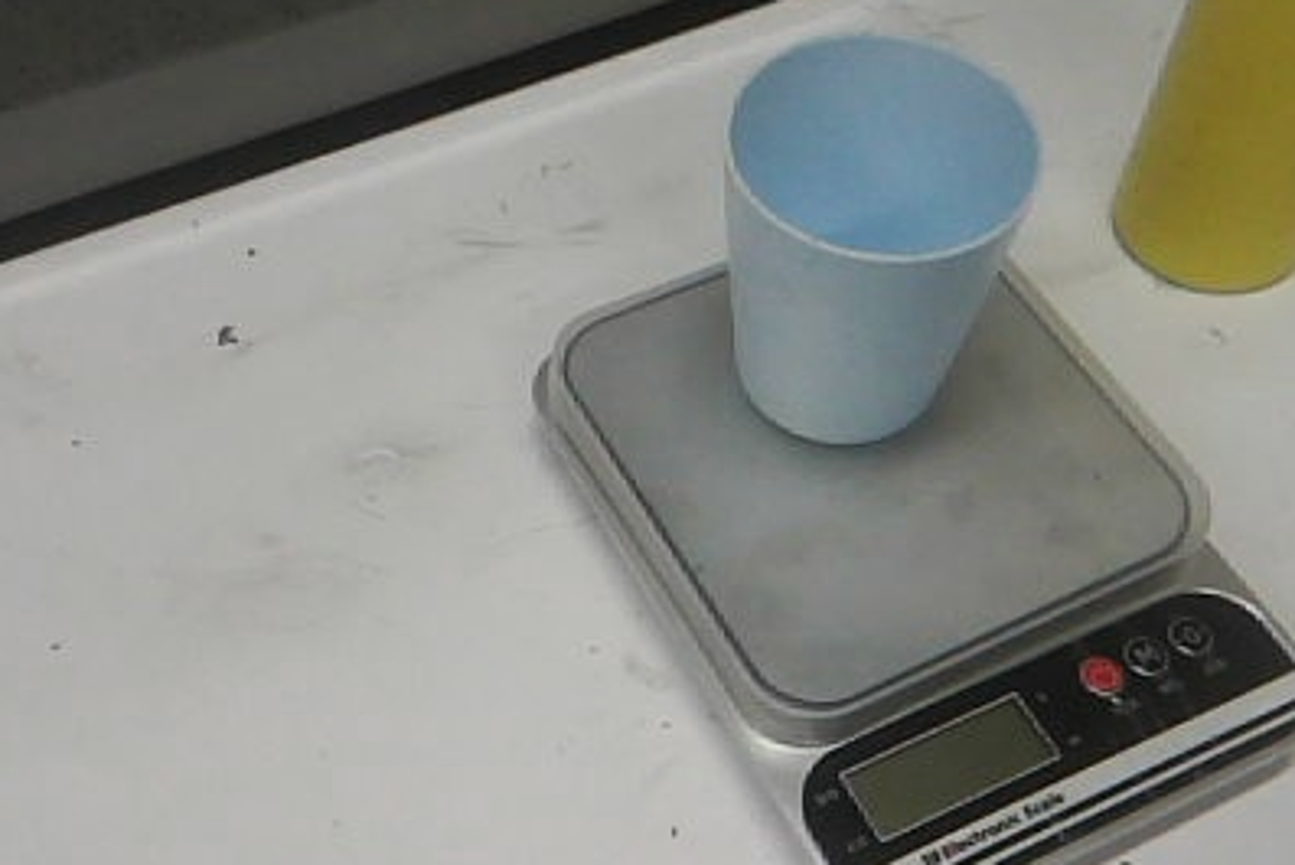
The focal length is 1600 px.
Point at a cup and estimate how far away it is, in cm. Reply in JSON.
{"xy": [882, 158], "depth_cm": 41.7}
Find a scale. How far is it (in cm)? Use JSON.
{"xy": [976, 641], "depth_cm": 40.8}
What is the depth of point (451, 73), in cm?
55.9
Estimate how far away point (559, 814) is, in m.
0.416
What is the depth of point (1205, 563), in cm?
44.1
